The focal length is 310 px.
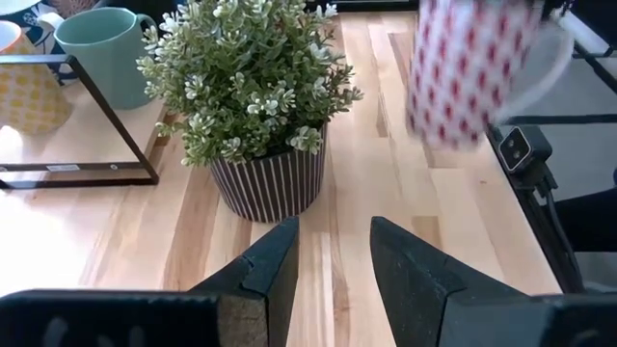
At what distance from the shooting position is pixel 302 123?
25.6 centimetres

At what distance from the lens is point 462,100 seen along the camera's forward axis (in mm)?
235

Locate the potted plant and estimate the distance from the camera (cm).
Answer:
[250, 96], 21.6 cm

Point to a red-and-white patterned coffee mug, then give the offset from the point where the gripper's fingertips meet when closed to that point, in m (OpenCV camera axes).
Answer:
(463,66), offset (0.099, -0.097, 0.112)

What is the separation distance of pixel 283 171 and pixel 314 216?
9.8 centimetres

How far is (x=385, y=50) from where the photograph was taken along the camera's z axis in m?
0.57

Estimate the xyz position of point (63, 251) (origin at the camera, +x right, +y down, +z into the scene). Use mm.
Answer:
(-274, 82, 341)

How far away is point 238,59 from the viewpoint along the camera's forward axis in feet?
0.69

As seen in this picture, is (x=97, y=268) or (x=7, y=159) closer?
(x=97, y=268)

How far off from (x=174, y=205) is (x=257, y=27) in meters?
0.25

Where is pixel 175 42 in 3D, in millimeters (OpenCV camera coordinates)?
(-88, -88, 203)

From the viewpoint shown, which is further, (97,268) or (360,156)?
(360,156)

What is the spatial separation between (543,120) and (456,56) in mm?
1963

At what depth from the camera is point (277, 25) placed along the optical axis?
0.22 meters

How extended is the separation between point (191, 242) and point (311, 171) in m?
0.16

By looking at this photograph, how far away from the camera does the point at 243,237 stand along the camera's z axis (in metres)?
0.35

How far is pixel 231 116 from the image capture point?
0.23 meters

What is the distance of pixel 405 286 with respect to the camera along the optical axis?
7.6 centimetres

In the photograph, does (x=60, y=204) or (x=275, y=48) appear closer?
(x=275, y=48)
